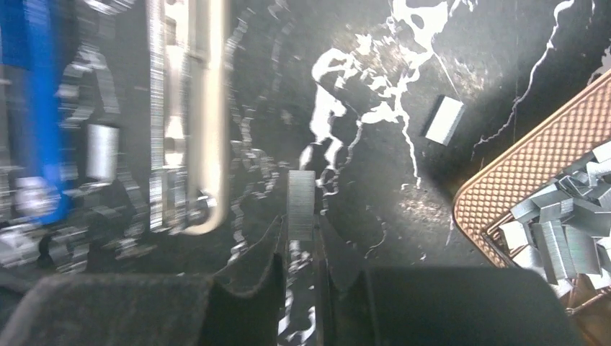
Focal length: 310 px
Q: Please report the distance between the lens and pixel (468, 163).
A: 17.1 cm
Q: Please report the distance between the lens and pixel (413, 39).
A: 16.1 cm
Q: Please report the distance between the lens and pixel (165, 136).
A: 16.6 cm
